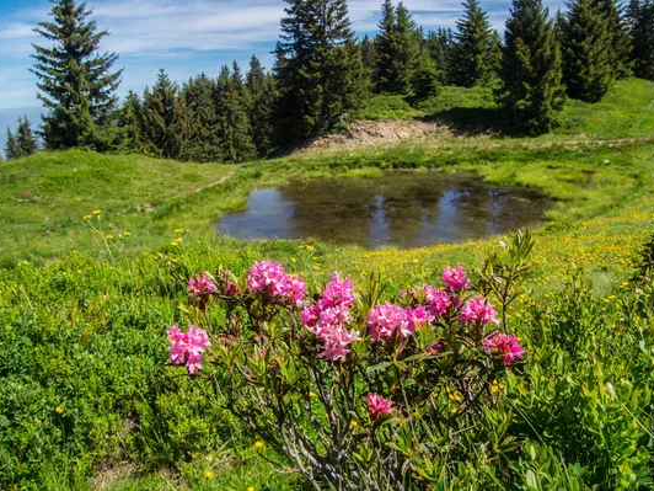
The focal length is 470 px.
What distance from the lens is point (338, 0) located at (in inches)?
1486

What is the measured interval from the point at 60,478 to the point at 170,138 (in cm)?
5584

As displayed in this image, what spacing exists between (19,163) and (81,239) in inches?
559

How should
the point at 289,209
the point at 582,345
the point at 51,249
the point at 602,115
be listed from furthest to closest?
the point at 602,115 > the point at 289,209 > the point at 51,249 > the point at 582,345

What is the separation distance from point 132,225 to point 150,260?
374 inches

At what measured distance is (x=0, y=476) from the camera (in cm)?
308

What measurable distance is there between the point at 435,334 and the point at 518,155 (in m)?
28.2

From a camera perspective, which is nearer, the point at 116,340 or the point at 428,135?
the point at 116,340

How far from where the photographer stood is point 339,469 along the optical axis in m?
1.90

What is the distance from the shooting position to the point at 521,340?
2841mm

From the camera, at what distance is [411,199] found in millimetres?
20414

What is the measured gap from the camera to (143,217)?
1714 centimetres

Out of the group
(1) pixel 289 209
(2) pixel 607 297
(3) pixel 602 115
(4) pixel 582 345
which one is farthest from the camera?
(3) pixel 602 115

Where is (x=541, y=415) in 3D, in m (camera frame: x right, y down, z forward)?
(0.79, 0.62, 1.68)

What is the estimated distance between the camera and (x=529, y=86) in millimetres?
31462

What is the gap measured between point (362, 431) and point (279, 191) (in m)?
22.3

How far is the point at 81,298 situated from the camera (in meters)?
5.61

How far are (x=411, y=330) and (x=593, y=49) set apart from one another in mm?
44015

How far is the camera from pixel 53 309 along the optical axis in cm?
504

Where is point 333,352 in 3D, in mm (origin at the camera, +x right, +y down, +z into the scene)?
(24, 364, 1585)

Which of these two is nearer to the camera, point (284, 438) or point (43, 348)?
point (284, 438)

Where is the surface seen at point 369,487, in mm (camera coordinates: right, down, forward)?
(171, 973, 1866)

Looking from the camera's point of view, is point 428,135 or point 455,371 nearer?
point 455,371
